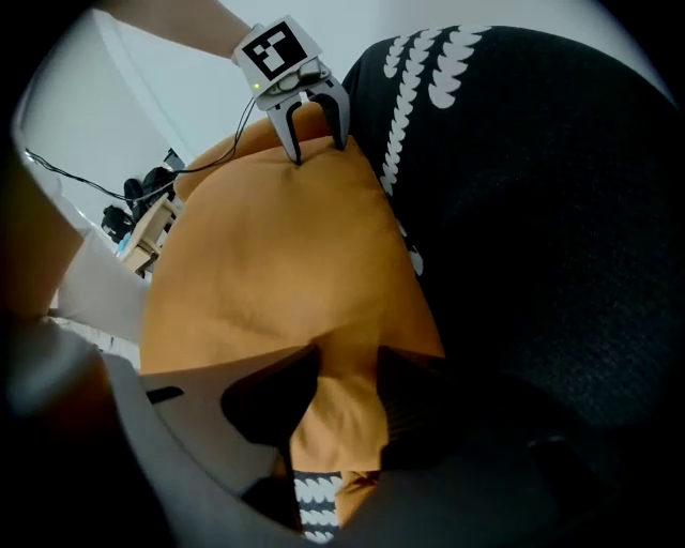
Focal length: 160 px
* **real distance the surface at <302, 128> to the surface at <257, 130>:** 12 cm
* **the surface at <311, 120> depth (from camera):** 30 cm
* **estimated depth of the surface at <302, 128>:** 31 cm
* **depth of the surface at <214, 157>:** 30 cm
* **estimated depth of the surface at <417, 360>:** 7 cm
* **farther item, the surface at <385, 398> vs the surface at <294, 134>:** The surface at <294, 134>
